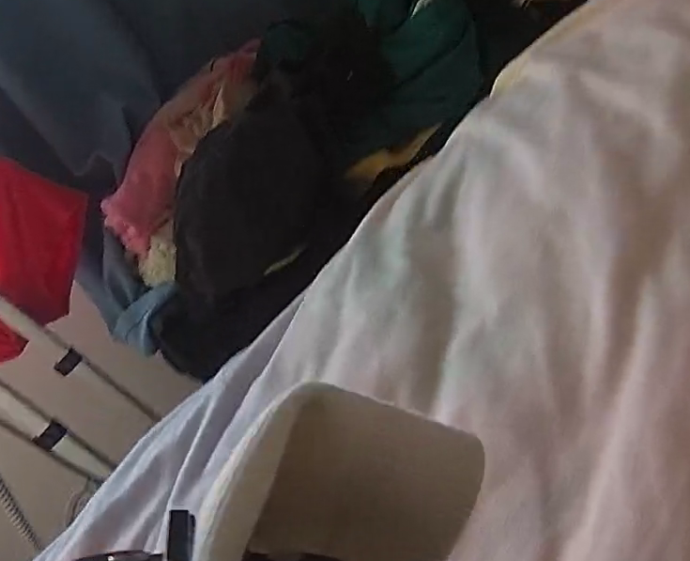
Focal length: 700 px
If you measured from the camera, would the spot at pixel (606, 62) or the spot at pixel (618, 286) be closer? the spot at pixel (618, 286)
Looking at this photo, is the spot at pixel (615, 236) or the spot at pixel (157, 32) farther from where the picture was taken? the spot at pixel (157, 32)
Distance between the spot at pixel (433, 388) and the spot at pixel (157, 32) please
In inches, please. roughly 43.2 inches
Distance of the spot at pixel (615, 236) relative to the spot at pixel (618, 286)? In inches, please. roughly 1.1 inches
